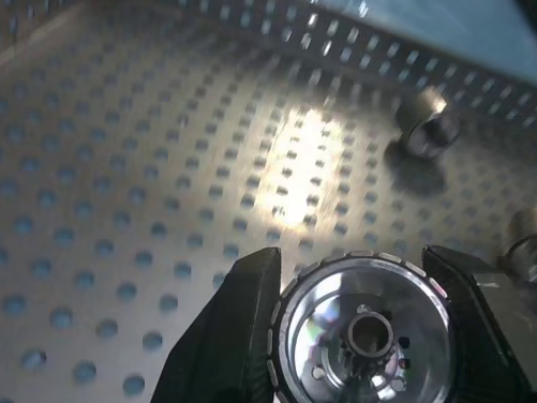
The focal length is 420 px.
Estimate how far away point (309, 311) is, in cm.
8.6
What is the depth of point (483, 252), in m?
0.223
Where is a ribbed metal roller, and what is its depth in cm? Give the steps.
Position in the image: (363, 358)
Endpoints: (269, 353), (455, 353)
Size in the image = 455 - 269 = 186 px
Actual size ≈ 3.6 cm
Distance from the camera = focal length * actual size / size in the image = 420 * 3.6 / 186 = 8.1 cm
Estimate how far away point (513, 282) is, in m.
0.213
